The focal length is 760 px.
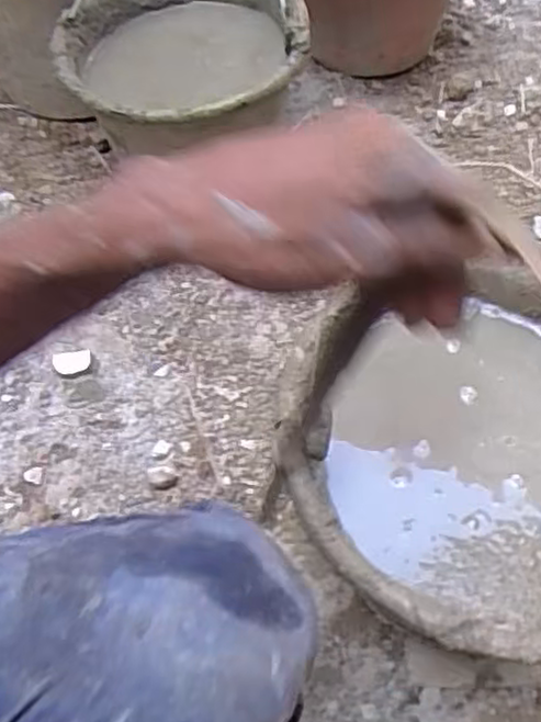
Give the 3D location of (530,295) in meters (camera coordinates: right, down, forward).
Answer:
(0.217, -0.056, 0.635)

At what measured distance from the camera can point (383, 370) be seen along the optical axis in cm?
61.7

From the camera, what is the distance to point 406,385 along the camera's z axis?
61.3cm

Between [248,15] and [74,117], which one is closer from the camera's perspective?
[248,15]

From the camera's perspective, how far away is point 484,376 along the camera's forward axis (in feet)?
2.02

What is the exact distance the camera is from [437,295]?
34.6 cm

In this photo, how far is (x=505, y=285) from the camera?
2.098 feet

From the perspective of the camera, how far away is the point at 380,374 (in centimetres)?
61.5

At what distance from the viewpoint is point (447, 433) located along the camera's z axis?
59.4 centimetres

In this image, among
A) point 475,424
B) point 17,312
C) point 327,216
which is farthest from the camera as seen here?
point 475,424

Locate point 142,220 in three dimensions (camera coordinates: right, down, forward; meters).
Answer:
(-0.050, -0.055, 0.292)

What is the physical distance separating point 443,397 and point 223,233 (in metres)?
0.37

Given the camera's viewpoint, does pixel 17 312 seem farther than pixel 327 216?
Yes

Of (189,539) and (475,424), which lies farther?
(475,424)

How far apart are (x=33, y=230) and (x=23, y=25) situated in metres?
0.78

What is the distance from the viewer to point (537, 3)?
1.19 m

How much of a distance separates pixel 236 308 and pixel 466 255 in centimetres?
58.9

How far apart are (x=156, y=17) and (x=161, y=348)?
439 millimetres

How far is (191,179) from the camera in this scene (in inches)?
11.46

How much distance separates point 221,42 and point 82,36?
170mm

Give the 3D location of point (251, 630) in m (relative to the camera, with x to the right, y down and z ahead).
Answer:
(-0.008, 0.110, 0.321)

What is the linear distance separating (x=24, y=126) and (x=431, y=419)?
0.79m

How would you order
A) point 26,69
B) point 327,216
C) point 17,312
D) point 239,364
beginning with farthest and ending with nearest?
point 26,69 > point 239,364 > point 17,312 > point 327,216
